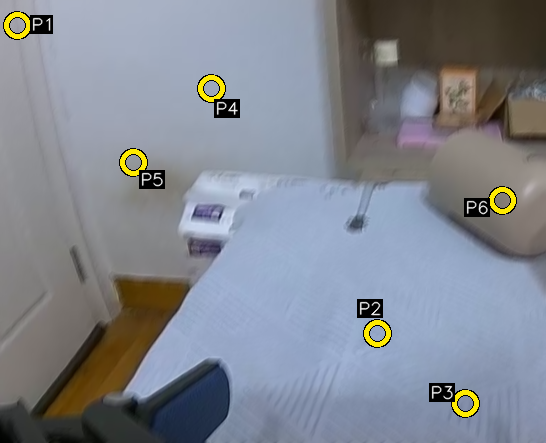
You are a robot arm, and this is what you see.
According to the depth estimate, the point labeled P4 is 1223 mm from the camera.
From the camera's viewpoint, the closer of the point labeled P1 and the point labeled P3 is the point labeled P3.
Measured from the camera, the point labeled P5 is 1388 mm away.
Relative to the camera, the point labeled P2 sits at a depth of 313 mm.
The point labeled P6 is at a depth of 342 mm.
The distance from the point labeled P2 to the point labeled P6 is 131 mm.
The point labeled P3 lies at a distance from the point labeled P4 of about 1087 mm.
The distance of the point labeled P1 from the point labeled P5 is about 498 mm.
